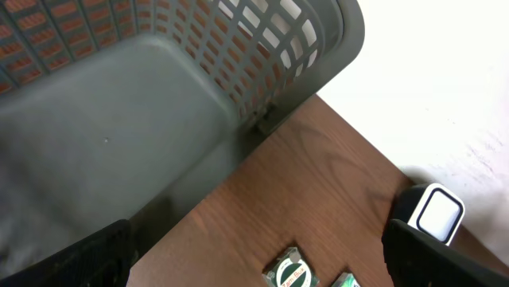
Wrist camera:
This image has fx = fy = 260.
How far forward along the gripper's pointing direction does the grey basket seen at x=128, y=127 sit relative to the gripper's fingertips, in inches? 10 in
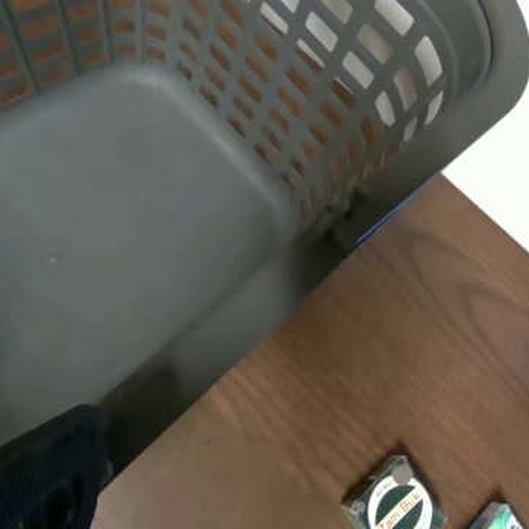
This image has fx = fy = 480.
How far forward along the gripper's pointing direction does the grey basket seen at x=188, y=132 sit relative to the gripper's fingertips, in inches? 14 in
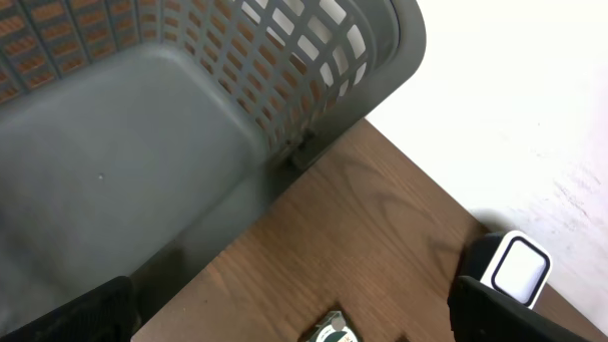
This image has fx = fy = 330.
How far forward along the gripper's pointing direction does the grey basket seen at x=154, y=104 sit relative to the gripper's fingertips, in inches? 13 in
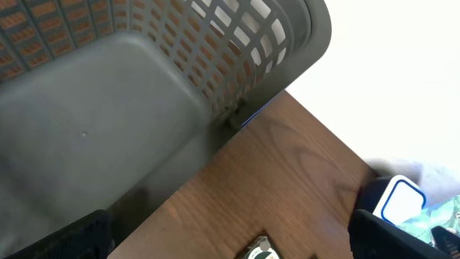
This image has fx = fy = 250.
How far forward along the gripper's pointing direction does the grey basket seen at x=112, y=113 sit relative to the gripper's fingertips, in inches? 11 in
